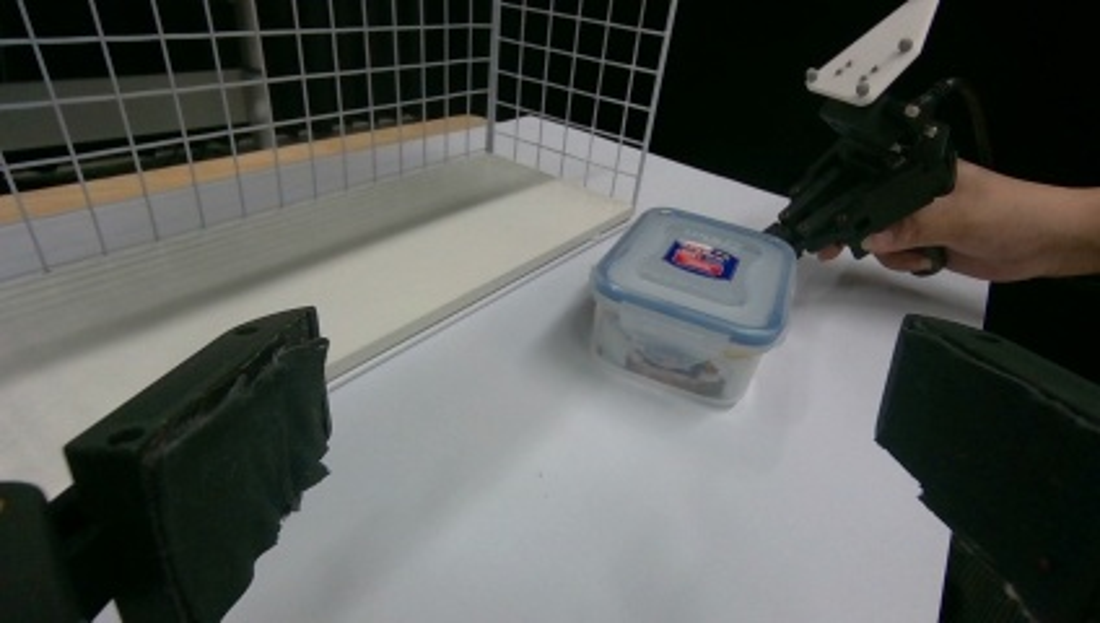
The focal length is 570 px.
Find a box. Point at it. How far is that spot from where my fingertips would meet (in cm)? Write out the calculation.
Where the fingertips would meet: pixel (598, 349), depth ~ 11.4 cm
Box: pixel (693, 279), depth ~ 28.0 cm
Ahead = object depth - fingertip depth = 28.0 - 11.4 = 16.6 cm
Right of the fingertips ~ 6.2 cm
Down from the fingertips ~ -2.4 cm
Total distance = sqrt(ahead**2 + right**2 + down**2) = sqrt(16.6**2 + 6.2**2 + (-2.4)**2) = 17.9 cm
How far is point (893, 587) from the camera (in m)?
0.20
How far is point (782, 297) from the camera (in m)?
0.28
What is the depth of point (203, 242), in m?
0.33
